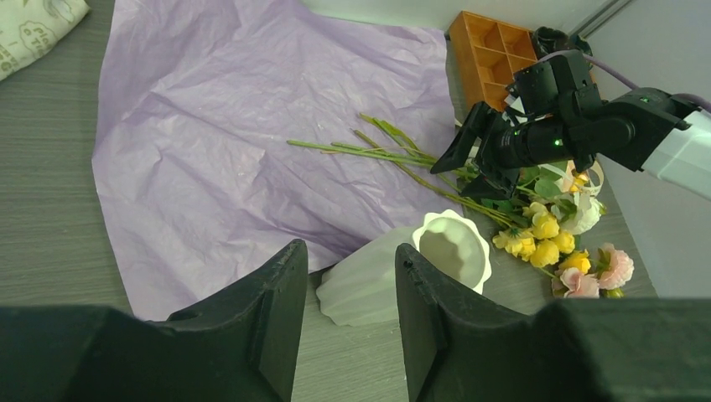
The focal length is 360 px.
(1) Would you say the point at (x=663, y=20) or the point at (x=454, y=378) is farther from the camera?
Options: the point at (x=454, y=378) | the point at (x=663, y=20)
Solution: the point at (x=663, y=20)
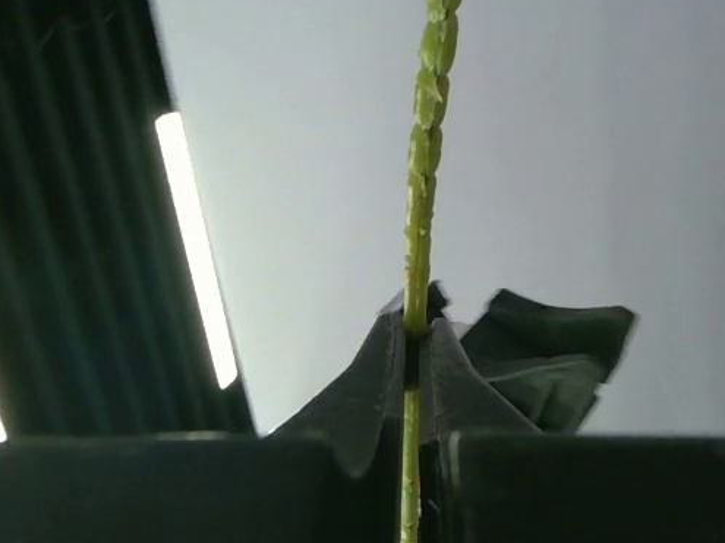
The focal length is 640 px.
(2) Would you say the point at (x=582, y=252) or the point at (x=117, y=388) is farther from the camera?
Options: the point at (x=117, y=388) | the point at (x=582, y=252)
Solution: the point at (x=117, y=388)
